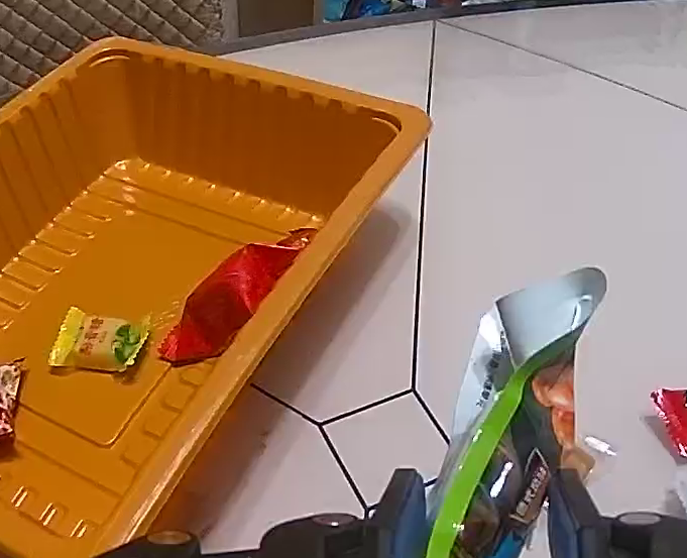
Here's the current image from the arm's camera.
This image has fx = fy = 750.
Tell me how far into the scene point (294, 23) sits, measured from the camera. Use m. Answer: 1.103
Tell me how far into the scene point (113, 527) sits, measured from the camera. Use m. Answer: 0.202
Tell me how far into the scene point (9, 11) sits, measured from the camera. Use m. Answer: 0.980
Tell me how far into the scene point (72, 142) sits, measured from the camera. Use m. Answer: 0.408
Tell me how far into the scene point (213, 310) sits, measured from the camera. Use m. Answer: 0.321
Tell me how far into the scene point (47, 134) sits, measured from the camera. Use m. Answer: 0.392
